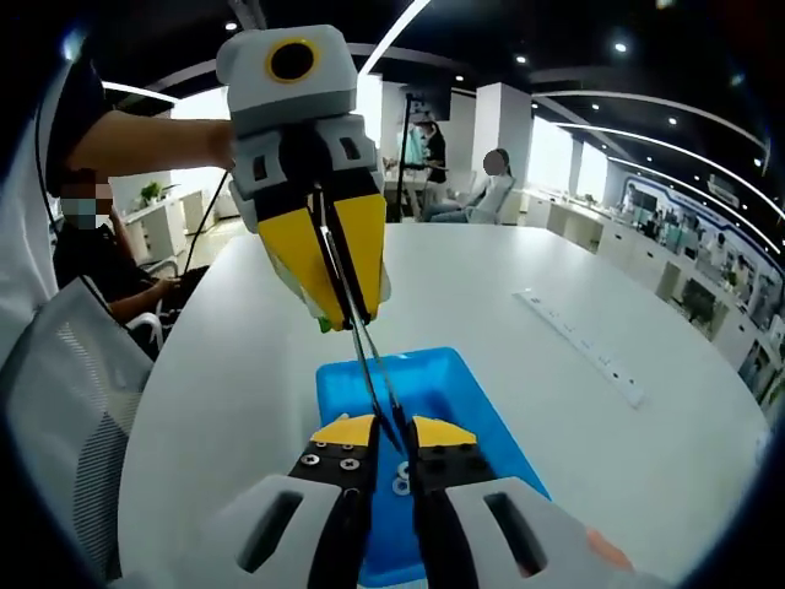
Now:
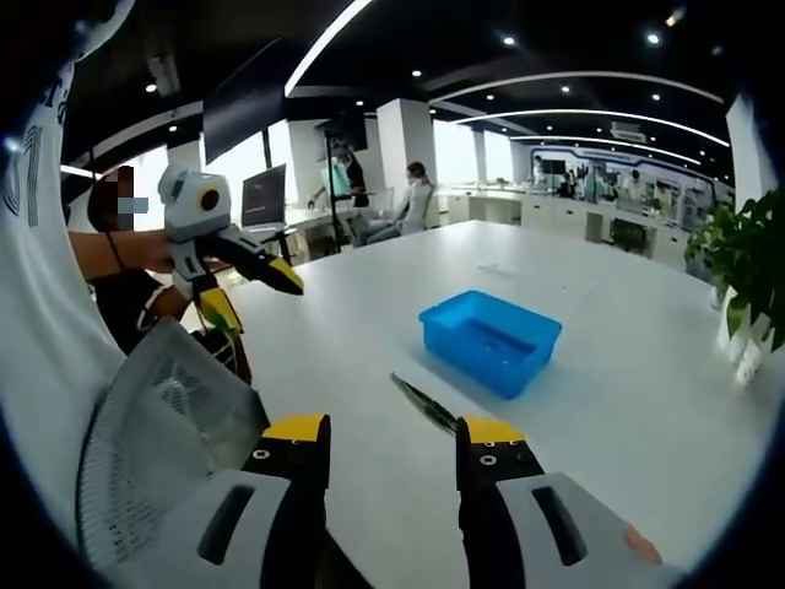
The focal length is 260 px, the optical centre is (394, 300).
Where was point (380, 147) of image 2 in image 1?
[474, 128]
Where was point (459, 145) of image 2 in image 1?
[555, 148]
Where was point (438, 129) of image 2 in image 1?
[537, 126]
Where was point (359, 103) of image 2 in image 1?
[459, 78]
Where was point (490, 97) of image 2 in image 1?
[595, 107]
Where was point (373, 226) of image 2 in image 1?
[443, 205]
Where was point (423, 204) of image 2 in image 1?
[500, 197]
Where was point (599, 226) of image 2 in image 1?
[674, 280]
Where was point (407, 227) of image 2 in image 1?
[476, 216]
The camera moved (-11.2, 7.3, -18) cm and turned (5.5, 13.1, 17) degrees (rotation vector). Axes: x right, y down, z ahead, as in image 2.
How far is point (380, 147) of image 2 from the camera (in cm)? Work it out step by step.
Match in image 1: (474, 128)
Lens distortion: too large to triangulate
Estimated depth ≈ 413.0 cm
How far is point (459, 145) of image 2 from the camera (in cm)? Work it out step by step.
Match in image 1: (555, 148)
Lens distortion: too large to triangulate
Estimated depth ≈ 469.9 cm
